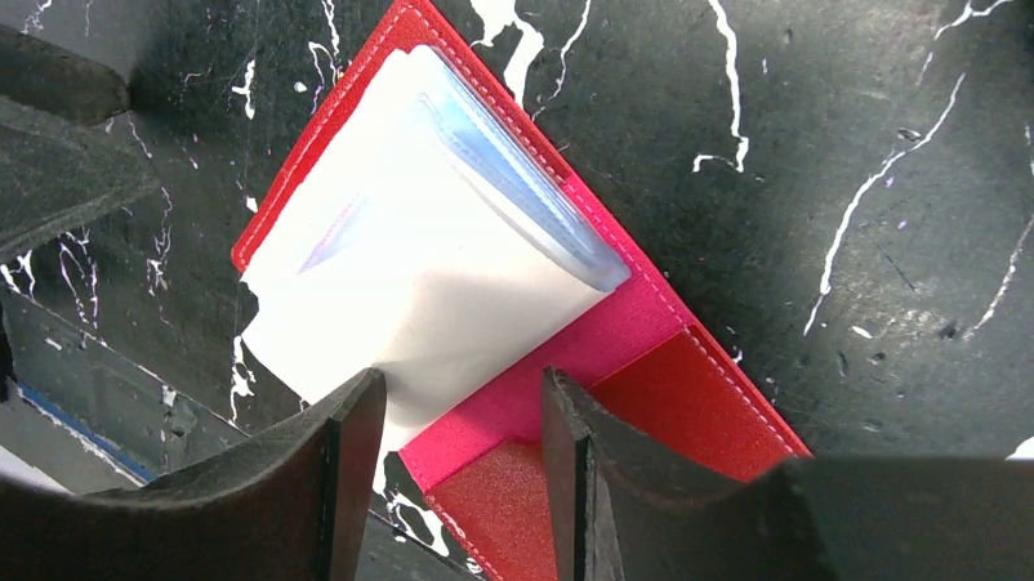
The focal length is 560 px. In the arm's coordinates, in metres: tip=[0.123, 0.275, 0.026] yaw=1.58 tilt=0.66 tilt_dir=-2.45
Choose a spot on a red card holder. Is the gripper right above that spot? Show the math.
Red card holder: at (637, 348)
Going straight down, the gripper lands at: (458, 381)
Gap right in the picture ≈ 0.043 m
Gap up in the picture ≈ 0.013 m
Picture right, in the arm's axes = (cos(yaw), sin(yaw)) = (cos(1.58), sin(1.58)) = (-0.009, 1.000)
Picture up, in the arm's axes = (-sin(yaw), cos(yaw)) = (-1.000, -0.009)
Move = gap right × picture right + gap up × picture up = 0.043 × (-0.009, 1.000) + 0.013 × (-1.000, -0.009) = (-0.013, 0.043) m
New position = tip + move = (0.123, 0.275) + (-0.013, 0.043) = (0.110, 0.318) m
Distance to move = √((-0.013)² + 0.043²) = 0.045 m
Lined up (within 0.02 m)? 0.045 ≥ 0.02, so no
